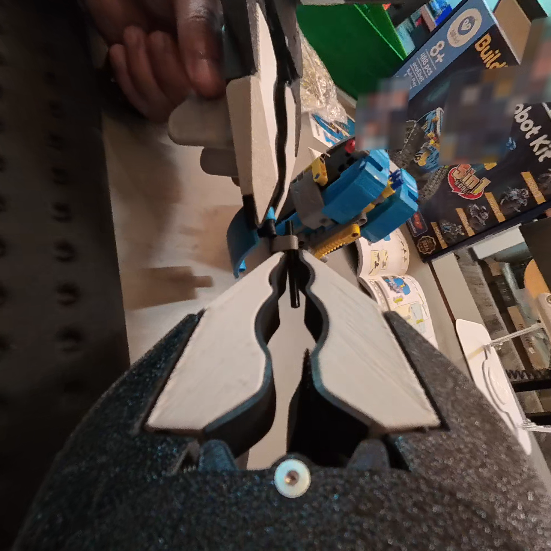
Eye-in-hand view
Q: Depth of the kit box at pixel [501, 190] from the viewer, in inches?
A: 16.0
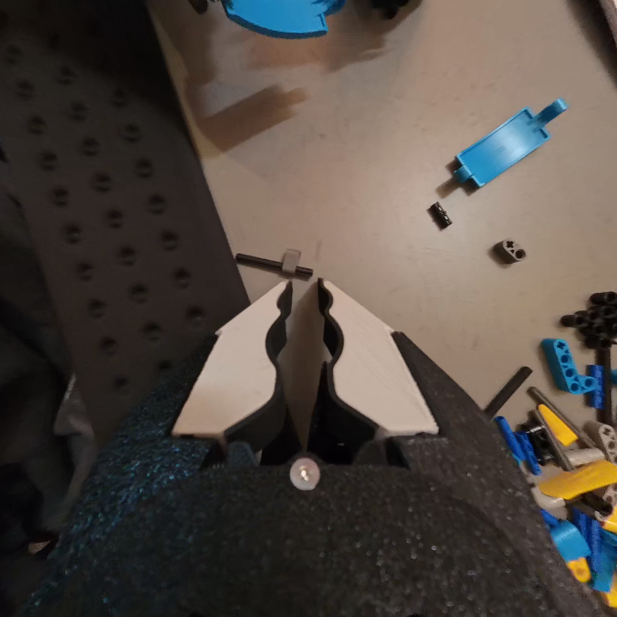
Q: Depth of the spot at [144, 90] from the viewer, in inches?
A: 5.7
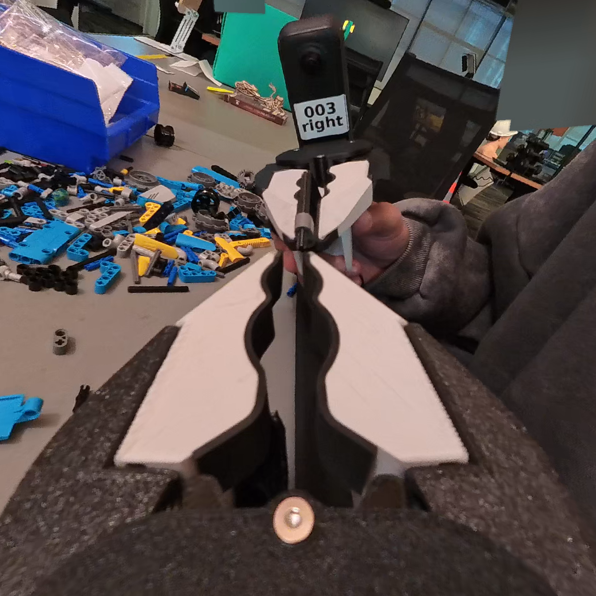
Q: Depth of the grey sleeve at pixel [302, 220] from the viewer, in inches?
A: 6.2
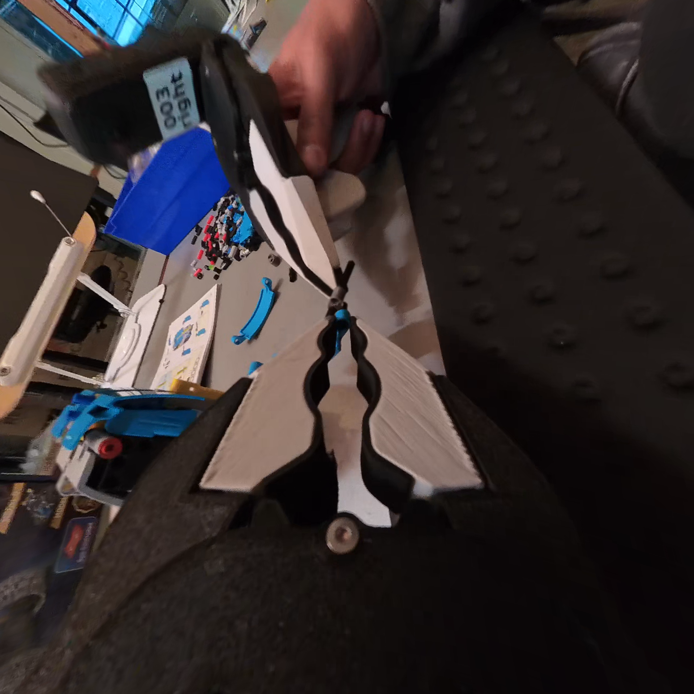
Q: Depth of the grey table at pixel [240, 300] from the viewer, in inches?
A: 13.0
